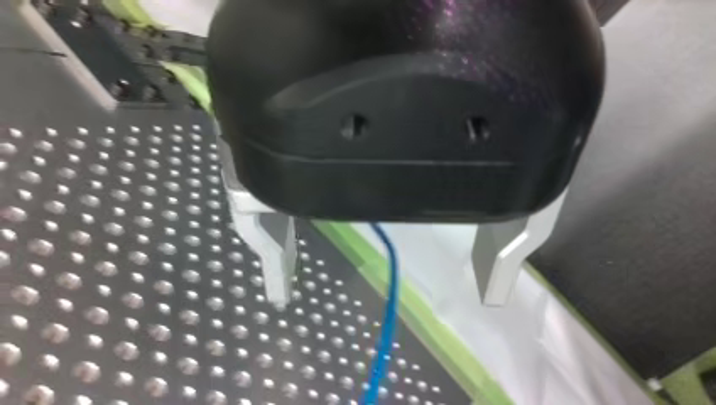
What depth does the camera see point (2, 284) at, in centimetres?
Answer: Around 20.6 cm.
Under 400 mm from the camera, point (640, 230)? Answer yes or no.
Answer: No.
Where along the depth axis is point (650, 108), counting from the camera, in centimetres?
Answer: About 68.1 cm from the camera.
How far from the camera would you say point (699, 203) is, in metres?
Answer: I'd estimate 0.711 m.
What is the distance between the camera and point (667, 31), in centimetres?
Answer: Maybe 63.8 cm.
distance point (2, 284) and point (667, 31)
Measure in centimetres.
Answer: Around 72.5 cm, point to point.
